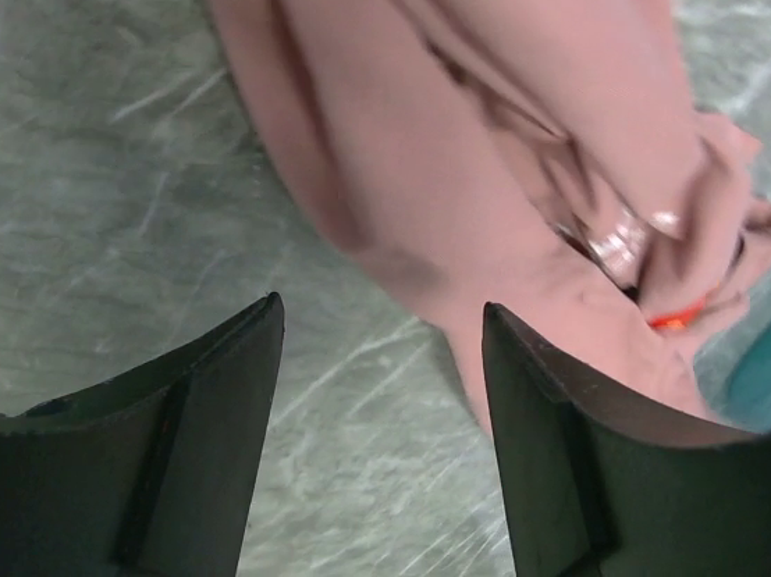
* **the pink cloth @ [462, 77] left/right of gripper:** right
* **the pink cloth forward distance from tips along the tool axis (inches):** 2.9
